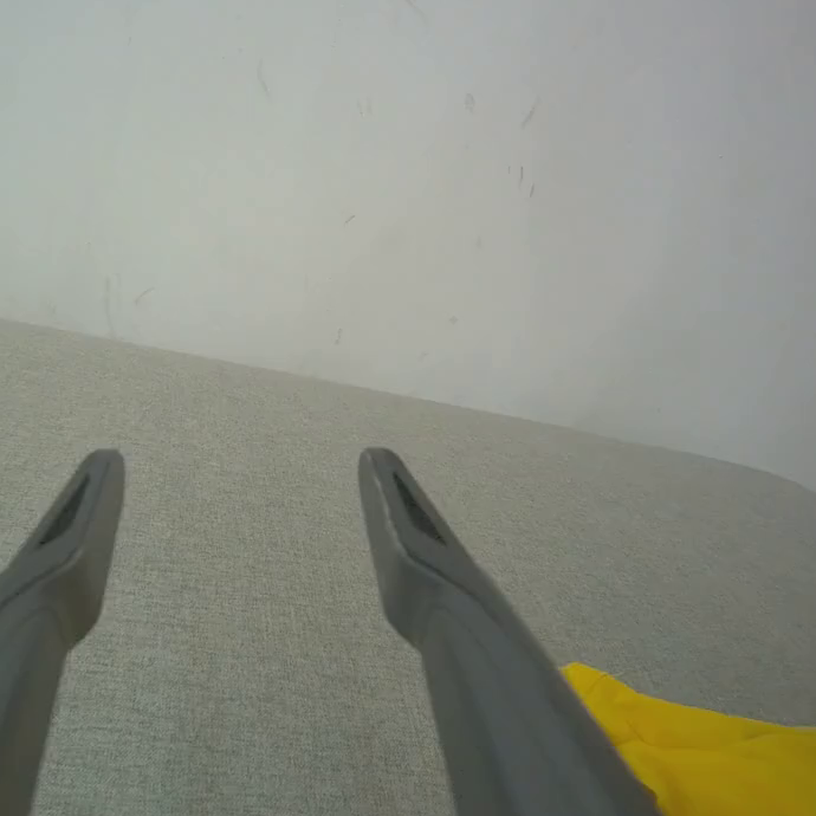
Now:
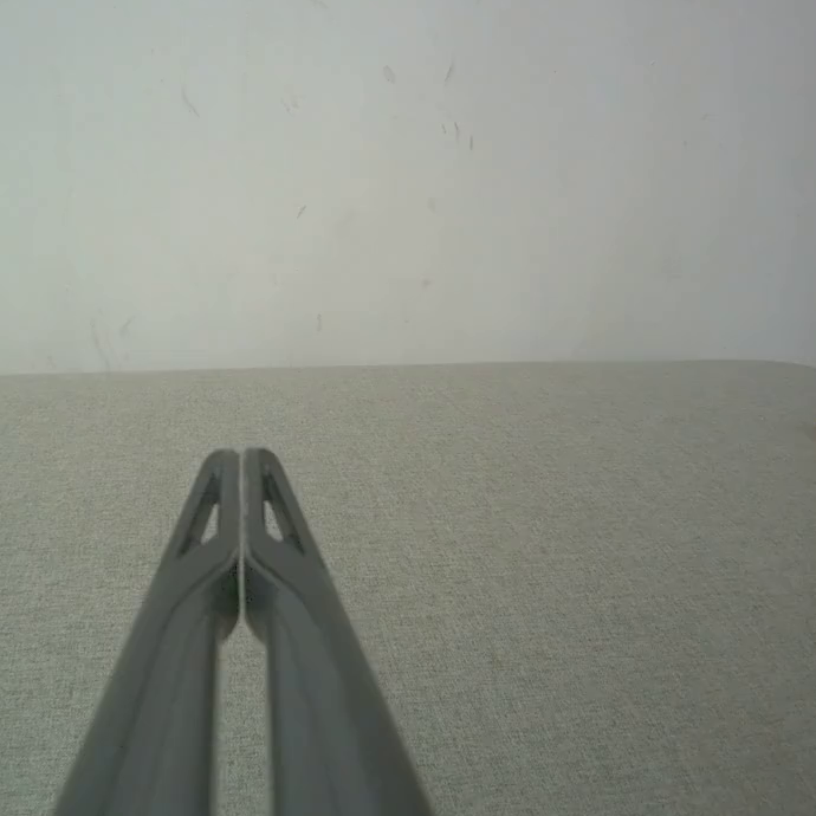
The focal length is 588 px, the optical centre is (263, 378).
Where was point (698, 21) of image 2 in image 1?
[772, 126]
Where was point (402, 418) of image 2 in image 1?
[425, 458]
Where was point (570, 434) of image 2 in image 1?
[591, 510]
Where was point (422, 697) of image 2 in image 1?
[445, 779]
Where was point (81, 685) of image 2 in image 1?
[71, 701]
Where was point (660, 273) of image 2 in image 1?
[674, 362]
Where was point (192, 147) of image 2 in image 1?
[252, 128]
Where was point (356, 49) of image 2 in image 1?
[442, 69]
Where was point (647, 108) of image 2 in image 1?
[704, 198]
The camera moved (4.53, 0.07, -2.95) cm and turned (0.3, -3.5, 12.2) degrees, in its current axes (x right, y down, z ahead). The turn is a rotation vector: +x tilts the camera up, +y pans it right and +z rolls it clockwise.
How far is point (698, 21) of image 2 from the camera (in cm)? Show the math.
Same point in image 1: (772, 126)
Lens distortion: too large to triangulate
Depth ≈ 59.5 cm
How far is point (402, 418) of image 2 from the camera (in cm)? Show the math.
Same point in image 1: (425, 458)
Lens distortion: small
With the camera's turn undone = (425, 458) rotated by (-0.3, 3.5, -12.2) degrees = (478, 422)
Shift in x = 478 − 402 = 76 px
Pixels from centre = 478 − 263 = 215 px
Depth = (focal length × move right − pixels from centre × move ahead) ÷ shift = (588 × 4.53 − 215 × (-2.95)) ÷ 76 = (2663.64 − (-634.25)) ÷ 76 = 3297.89 ÷ 76 = 43.4 cm
